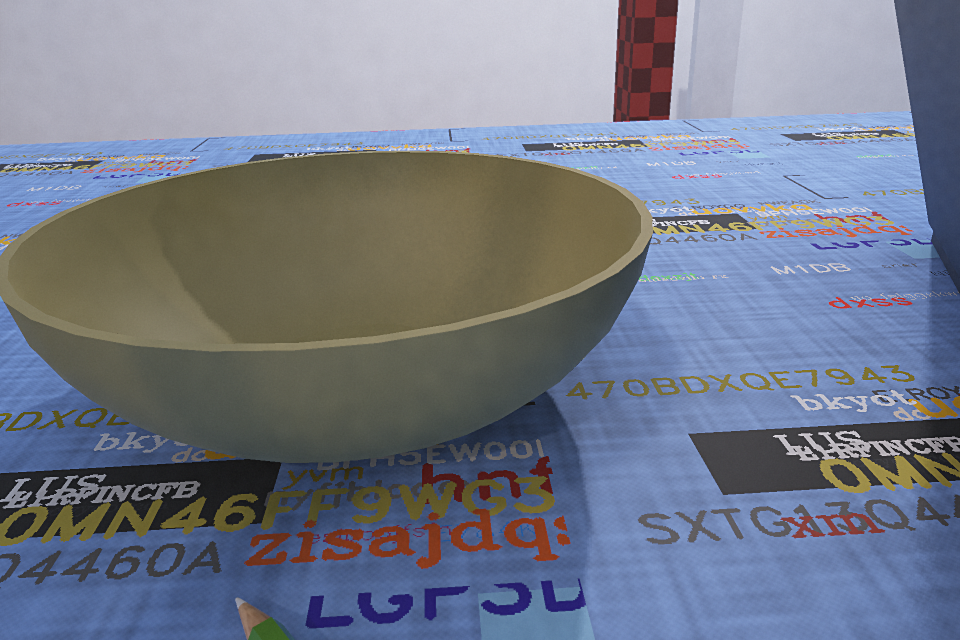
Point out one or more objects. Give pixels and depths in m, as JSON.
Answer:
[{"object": "bowl", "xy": [329, 283], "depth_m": 0.278}]

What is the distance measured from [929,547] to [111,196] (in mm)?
243

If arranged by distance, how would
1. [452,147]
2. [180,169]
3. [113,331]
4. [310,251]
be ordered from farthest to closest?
[452,147] > [180,169] > [310,251] > [113,331]

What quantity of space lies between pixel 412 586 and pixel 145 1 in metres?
2.437

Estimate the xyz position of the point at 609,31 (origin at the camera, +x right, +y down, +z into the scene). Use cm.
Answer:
(40.8, -90.8, 236.3)

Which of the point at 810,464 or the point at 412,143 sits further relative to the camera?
the point at 412,143

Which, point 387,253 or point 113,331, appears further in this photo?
point 387,253

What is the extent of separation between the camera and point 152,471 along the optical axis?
194mm

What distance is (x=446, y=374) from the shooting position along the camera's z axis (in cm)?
14.5

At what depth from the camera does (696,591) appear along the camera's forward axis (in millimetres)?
151

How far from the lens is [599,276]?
0.163m

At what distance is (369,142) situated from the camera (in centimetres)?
58.3

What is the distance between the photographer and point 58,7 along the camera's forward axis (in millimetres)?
2152

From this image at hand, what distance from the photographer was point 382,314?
269 mm

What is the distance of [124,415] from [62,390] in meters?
0.091

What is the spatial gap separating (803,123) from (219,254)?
1.680ft

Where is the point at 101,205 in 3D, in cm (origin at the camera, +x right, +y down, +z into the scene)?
(-11.8, -3.6, 23.4)

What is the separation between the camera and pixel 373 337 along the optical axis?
138 millimetres
